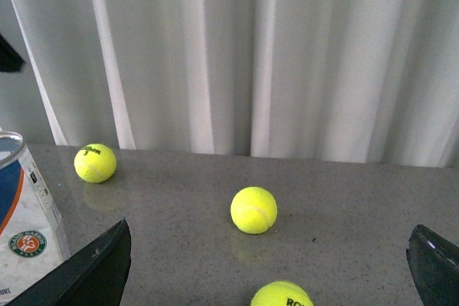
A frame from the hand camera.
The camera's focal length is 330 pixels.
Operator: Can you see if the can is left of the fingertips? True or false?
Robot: True.
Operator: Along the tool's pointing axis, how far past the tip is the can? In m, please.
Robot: 0.121
